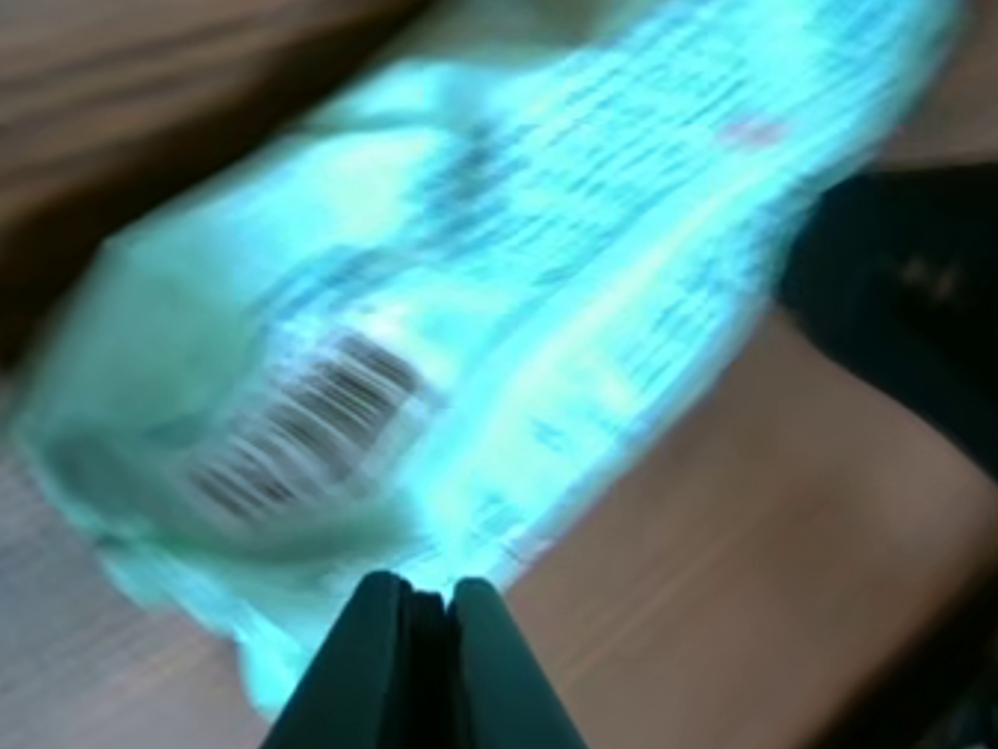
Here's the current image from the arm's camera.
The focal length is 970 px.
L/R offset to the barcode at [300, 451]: Left by 0.011 meters
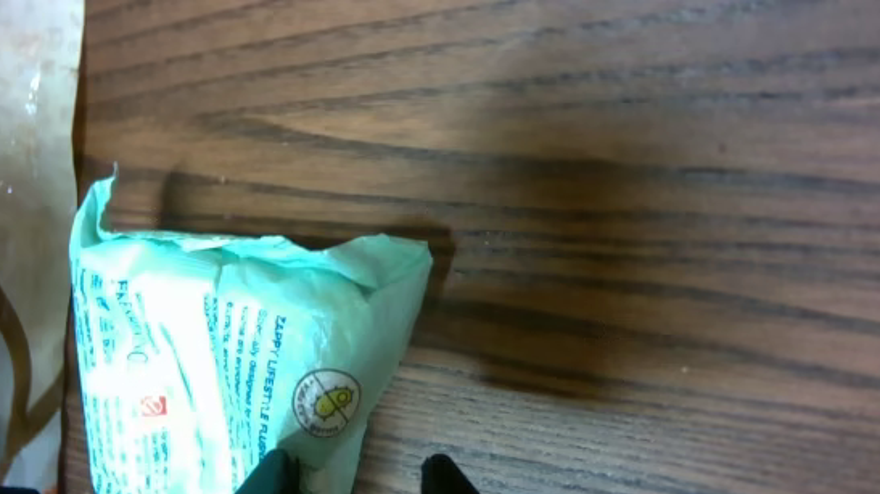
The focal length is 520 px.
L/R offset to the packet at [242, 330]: Left by 0.023 meters
